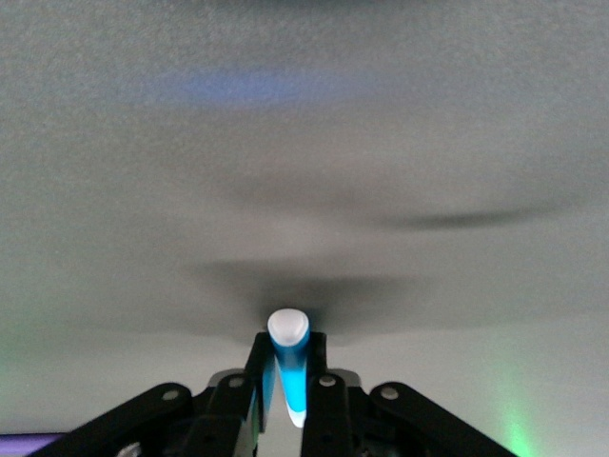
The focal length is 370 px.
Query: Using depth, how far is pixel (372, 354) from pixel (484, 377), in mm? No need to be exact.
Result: 69
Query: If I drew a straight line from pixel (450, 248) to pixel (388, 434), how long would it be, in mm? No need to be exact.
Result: 56
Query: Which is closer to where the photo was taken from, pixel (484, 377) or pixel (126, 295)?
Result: pixel (126, 295)
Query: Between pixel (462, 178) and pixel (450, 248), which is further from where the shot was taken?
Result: pixel (450, 248)
